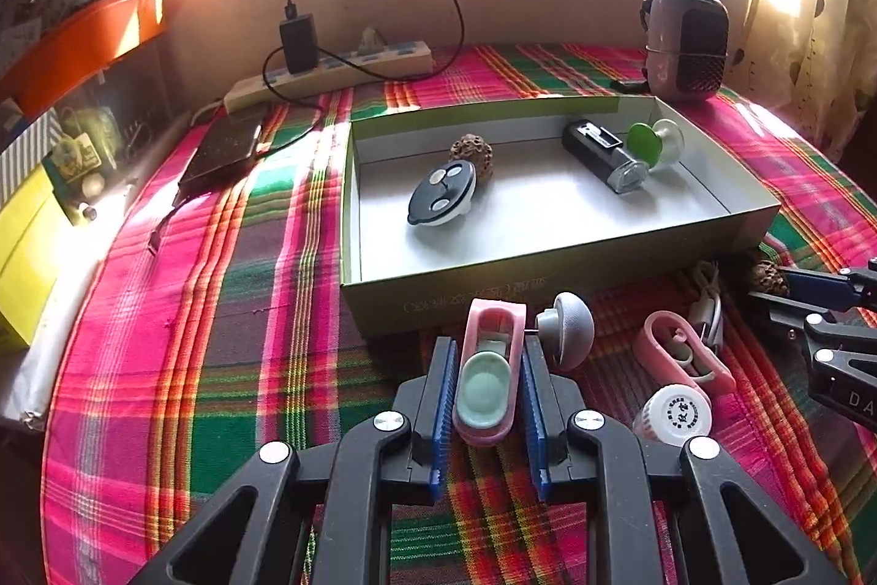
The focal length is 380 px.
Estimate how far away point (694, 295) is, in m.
0.17
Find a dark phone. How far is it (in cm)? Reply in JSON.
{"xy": [226, 148], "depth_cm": 26.6}
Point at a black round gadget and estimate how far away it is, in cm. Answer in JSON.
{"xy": [441, 192], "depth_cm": 19.8}
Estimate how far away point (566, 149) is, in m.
0.26
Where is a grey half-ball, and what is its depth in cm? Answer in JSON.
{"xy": [569, 329], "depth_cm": 11.3}
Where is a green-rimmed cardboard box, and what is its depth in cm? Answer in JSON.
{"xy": [547, 283], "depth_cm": 15.6}
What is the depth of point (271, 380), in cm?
13.9
